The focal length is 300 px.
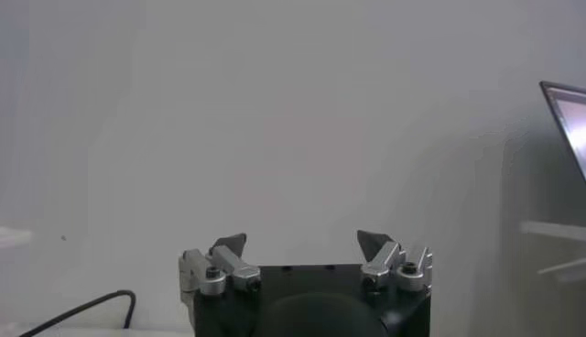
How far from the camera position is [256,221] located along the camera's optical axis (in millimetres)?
498

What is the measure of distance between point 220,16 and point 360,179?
36.3 centimetres

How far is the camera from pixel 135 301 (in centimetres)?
46.2

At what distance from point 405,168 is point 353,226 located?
14.3 centimetres

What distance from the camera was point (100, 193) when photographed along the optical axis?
462 mm

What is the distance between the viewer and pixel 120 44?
474 mm

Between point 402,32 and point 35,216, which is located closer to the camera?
point 35,216

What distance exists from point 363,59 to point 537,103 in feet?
1.279

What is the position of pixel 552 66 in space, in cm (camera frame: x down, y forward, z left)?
(-22.4, 62.4, -53.8)

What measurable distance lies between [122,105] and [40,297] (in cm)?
30.9

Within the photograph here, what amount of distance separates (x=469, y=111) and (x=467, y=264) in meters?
0.296

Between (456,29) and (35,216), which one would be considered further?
(456,29)

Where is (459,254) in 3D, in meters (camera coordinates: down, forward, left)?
(0.154, 0.576, -0.316)

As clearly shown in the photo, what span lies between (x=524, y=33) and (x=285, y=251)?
0.644 meters

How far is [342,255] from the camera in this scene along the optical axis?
0.526m

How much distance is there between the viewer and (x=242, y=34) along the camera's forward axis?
1.636 ft

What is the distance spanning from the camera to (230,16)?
1.629 feet

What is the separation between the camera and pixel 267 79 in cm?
50.3

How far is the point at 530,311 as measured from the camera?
23.90 inches

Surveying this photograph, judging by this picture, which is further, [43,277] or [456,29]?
[456,29]

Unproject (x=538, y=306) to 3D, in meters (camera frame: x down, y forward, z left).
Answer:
(0.271, 0.611, -0.499)
